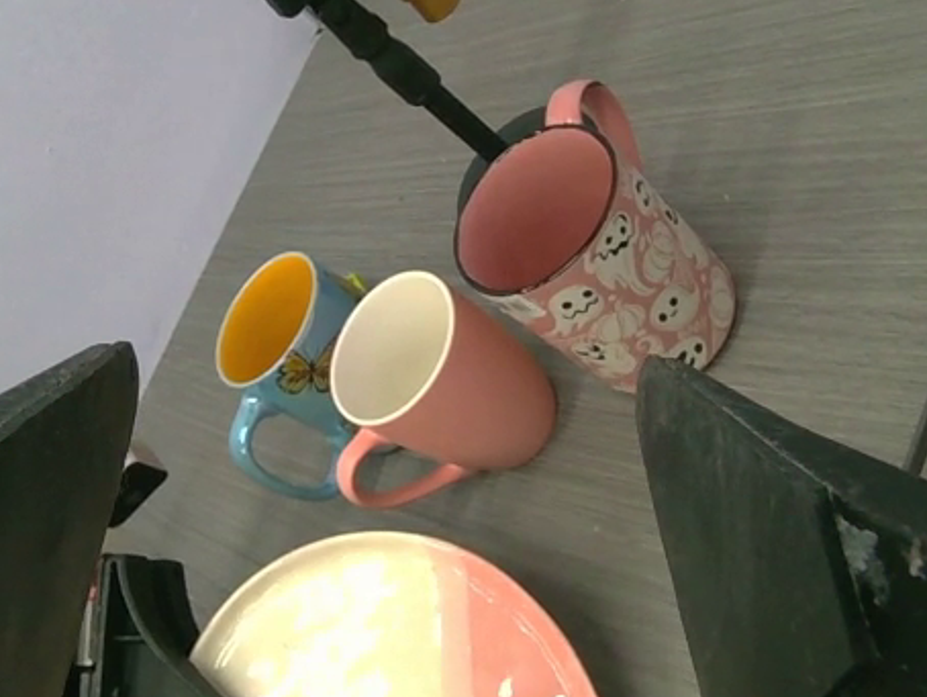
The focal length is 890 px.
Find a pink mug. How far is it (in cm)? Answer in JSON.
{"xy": [580, 254], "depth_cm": 35.3}
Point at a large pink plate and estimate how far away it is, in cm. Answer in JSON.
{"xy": [382, 648], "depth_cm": 40.4}
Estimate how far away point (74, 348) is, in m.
0.832
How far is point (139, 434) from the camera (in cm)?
77.6
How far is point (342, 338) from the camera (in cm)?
46.3
